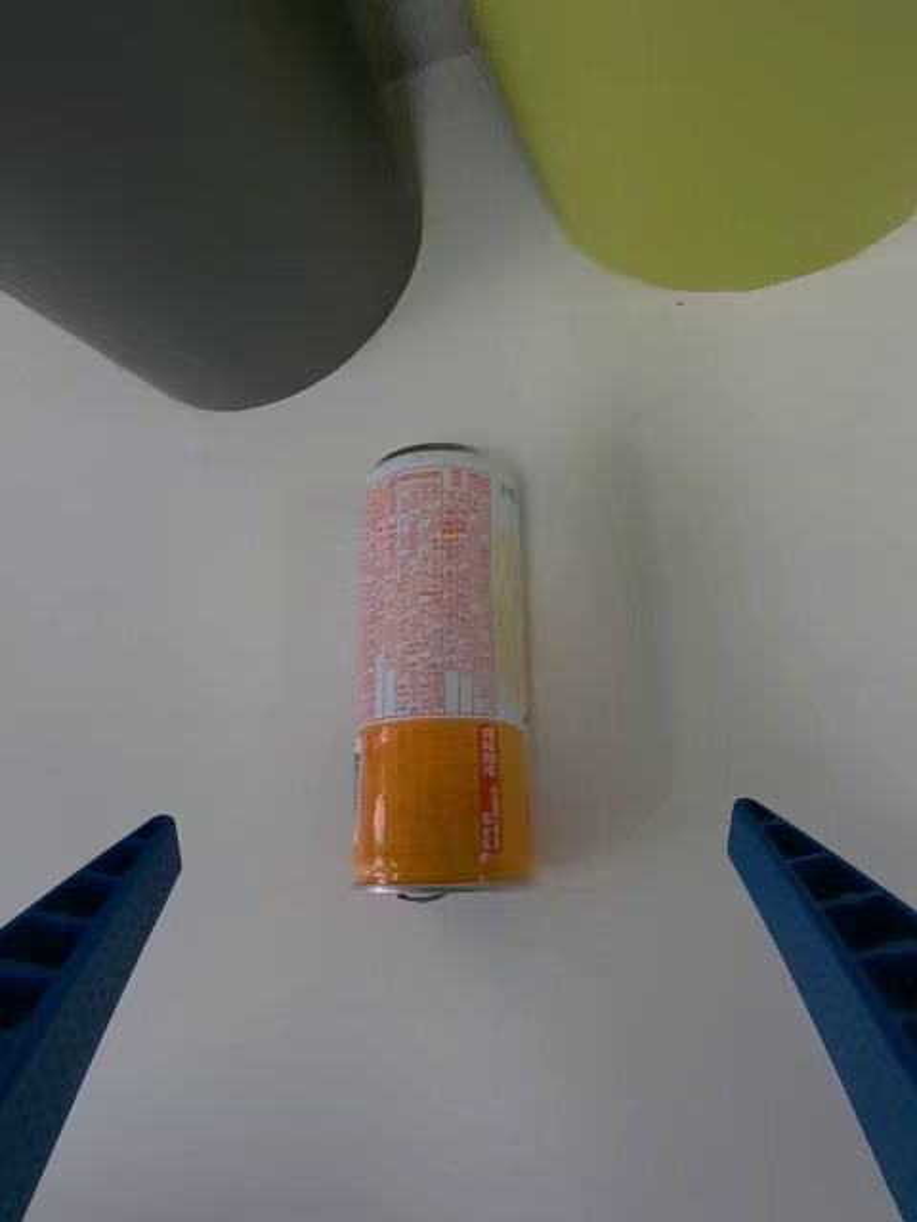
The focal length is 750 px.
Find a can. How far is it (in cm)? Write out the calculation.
Location: (440, 749)
Edges: (442, 445), (442, 892)
Span in pixels = 892 - 445 = 447 px
True span ≈ 13.0 cm
Depth = focal length × true span / span in pixels = 750 × 13.0 / 447 = 21.8 cm
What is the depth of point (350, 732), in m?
0.271
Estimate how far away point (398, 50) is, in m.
0.348
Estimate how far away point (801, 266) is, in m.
0.255
